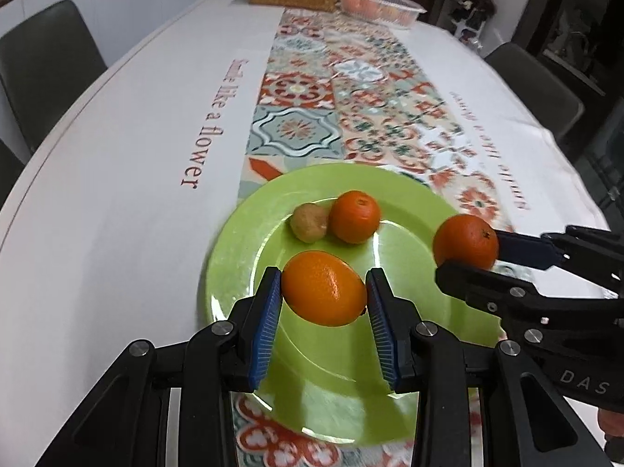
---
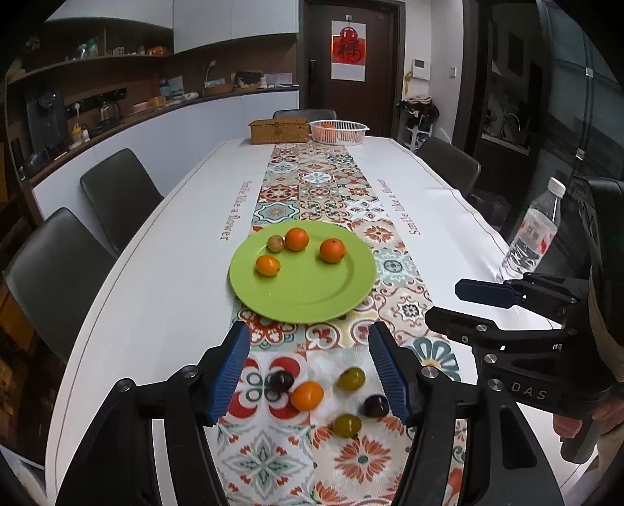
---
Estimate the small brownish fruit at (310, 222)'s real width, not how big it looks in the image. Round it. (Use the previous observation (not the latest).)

3 centimeters

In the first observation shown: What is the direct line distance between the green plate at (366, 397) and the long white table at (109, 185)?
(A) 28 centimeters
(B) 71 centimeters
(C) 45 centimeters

(A)

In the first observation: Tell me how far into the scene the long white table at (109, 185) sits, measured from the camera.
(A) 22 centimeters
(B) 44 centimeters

(A)

